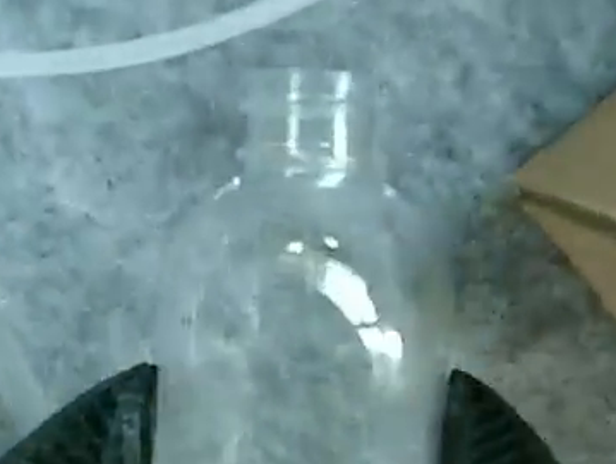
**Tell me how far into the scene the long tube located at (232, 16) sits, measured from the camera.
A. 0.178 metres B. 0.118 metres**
B

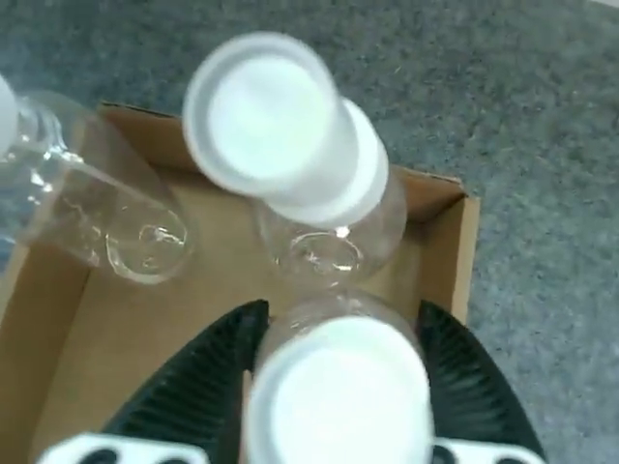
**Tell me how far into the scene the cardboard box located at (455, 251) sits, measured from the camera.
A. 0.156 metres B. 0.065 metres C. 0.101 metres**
A

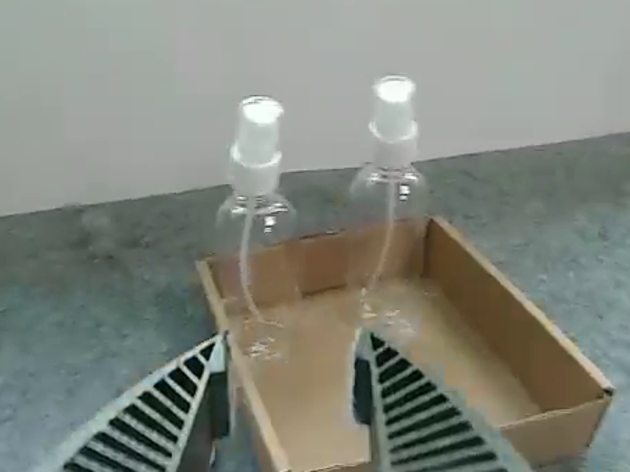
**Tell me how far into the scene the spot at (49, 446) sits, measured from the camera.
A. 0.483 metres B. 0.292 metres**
B

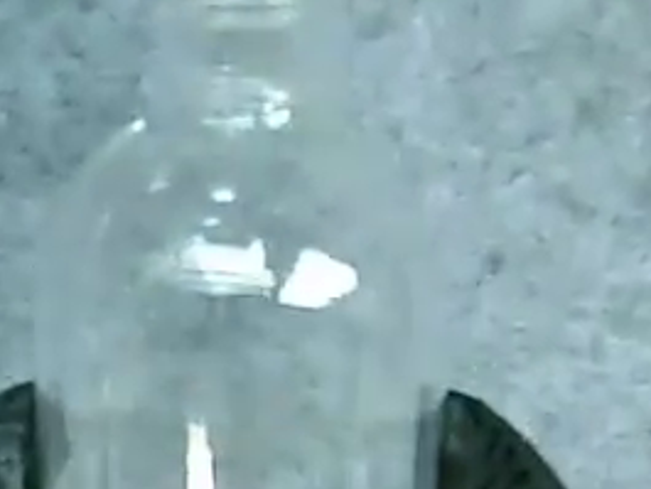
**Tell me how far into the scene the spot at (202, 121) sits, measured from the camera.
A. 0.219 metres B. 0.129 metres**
B

